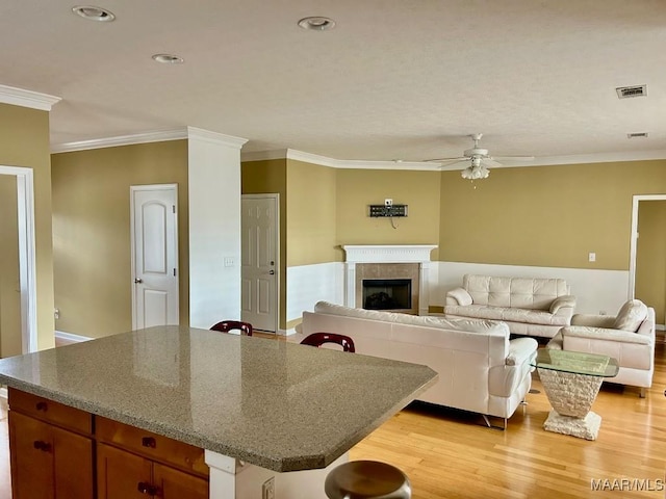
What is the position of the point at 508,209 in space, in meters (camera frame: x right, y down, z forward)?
(2.84, -0.65, 7.73)

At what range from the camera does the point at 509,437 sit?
3680 mm

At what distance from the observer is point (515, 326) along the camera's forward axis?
21.7 ft

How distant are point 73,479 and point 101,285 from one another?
460 centimetres

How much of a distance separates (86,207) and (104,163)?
66 cm

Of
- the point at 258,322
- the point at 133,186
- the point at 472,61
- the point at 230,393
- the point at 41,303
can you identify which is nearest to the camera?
the point at 230,393

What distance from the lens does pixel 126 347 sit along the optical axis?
2531 millimetres

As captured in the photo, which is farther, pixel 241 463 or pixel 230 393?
pixel 230 393

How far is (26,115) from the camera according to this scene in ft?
13.2

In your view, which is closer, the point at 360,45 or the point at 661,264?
the point at 360,45

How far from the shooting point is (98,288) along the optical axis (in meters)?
6.20

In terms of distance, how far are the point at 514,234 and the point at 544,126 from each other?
2.89 metres

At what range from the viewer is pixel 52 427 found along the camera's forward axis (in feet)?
6.84

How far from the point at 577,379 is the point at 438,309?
453 cm

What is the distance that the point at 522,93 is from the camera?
3.83 m

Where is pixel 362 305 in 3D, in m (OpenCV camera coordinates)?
(0.51, 0.96, 8.21)

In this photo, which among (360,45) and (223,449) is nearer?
(223,449)

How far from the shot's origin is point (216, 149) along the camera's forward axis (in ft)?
18.6

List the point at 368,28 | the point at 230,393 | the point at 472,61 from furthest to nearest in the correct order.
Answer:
the point at 472,61 → the point at 368,28 → the point at 230,393

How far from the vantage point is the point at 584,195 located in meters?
7.17

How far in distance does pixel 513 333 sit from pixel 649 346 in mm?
2270

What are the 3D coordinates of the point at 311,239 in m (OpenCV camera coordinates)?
(-0.33, -0.16, 7.48)

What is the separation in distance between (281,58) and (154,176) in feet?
10.3
